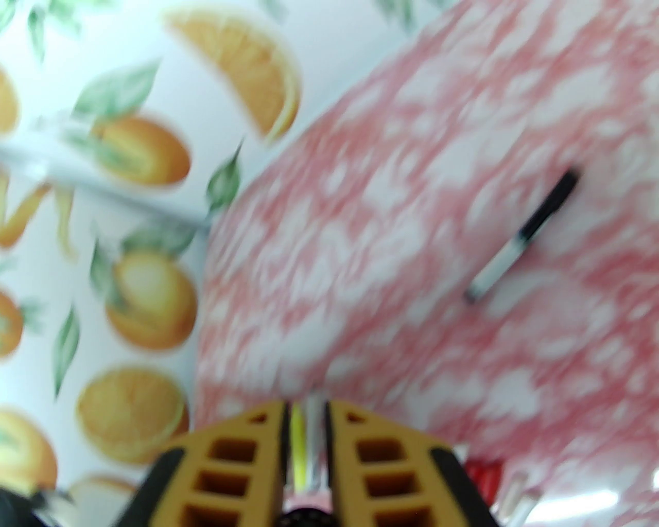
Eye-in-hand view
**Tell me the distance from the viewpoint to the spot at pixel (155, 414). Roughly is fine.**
~0.70 meters.

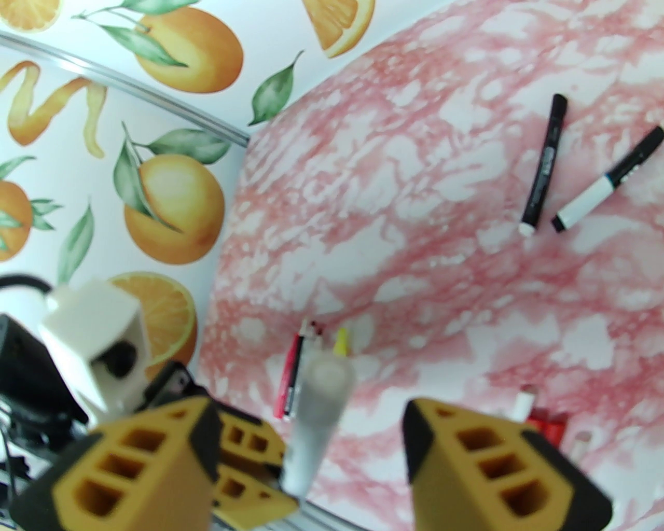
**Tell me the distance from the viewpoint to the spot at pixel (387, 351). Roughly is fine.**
~0.33 meters.

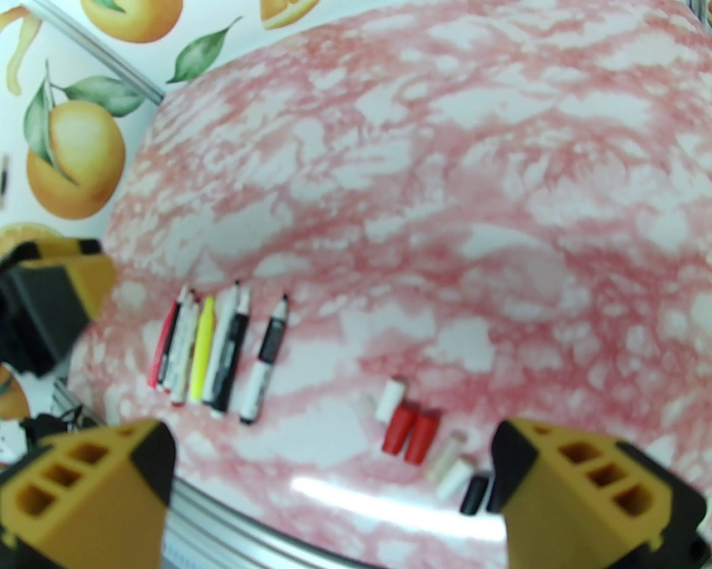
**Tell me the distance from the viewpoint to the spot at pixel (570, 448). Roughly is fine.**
~0.07 meters.

